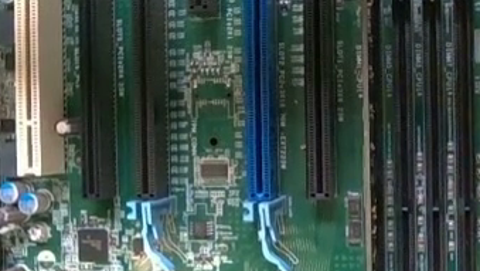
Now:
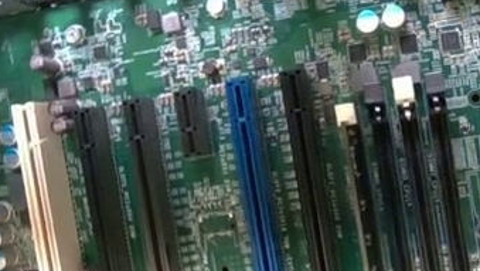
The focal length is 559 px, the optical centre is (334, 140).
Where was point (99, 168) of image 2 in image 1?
[97, 12]
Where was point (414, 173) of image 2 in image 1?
[429, 60]
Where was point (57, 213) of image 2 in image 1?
[44, 53]
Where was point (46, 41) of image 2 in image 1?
out of view
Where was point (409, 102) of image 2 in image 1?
out of view
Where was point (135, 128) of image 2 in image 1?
out of view
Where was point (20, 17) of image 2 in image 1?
out of view
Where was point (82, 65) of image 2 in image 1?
out of view
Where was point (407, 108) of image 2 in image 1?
out of view
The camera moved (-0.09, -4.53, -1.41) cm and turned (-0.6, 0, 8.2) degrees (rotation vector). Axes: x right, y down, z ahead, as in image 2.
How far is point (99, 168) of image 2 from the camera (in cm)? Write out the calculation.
Match in image 1: (97, 12)
Lens distortion: small
With the camera's turn undone = (97, 12) rotated by (0.6, 0, -8.2) degrees = (80, 41)
Parallax in y = 41 - 168 = -127 px
Pixels from centre = 41 - 140 = -99 px
Depth = (focal length · move down - pixels from centre · move ahead) / parallax = (559 · (-4.53) - (-99) · (-1.41)) / (-127) = (-2532.27 - 139.59) / (-127) = -2671.86 / (-127) = 21.0 cm
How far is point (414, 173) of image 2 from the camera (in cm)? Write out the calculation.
Match in image 1: (429, 60)
Lens distortion: small
With the camera's turn undone = (429, 60) rotated by (0.6, 0, -8.2) degrees = (416, 41)
Parallax in y = 41 - 173 = -132 px
Pixels from centre = 41 - 140 = -99 px
Depth = (focal length · move down - pixels from centre · move ahead) / parallax = (559 · (-4.53) - (-99) · (-1.41)) / (-132) = (-2532.27 - 139.59) / (-132) = -2671.86 / (-132) = 20.2 cm
